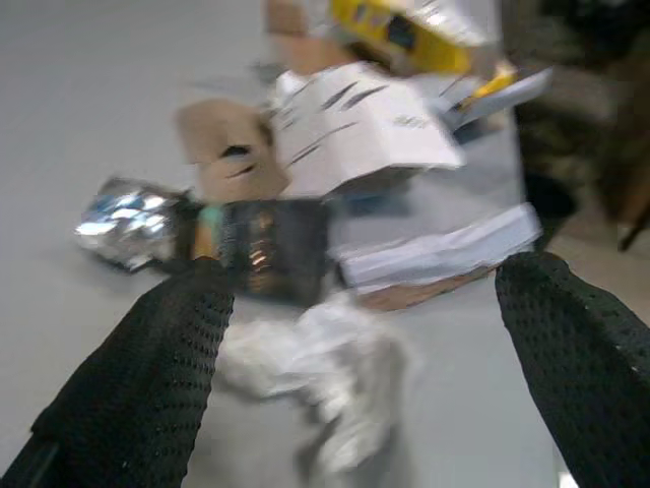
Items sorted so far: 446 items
When you look at this photo, can you tell me which of the two, the surface at (392,223) or the surface at (614,449), is positioned farther away from the camera that took it?
The surface at (392,223) is further away.

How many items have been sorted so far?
446 items

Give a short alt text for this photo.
Robot gripper over scattered waste on a grey surface

How much distance separates the camera from the surface at (367,89)? Report lengths in centimetres.
Close to 25.9 cm.

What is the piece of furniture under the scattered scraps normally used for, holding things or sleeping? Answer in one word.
Holding

Looking at this photo, what's the depth of the surface at (380,211)? Report lengths in centimetres.
25.3 cm or so.

How far off is the crumpled white tissue @ (326,361) from whoever took this picture? Report lengths in centimetres.
It's about 16.9 cm away.

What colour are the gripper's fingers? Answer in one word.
Black

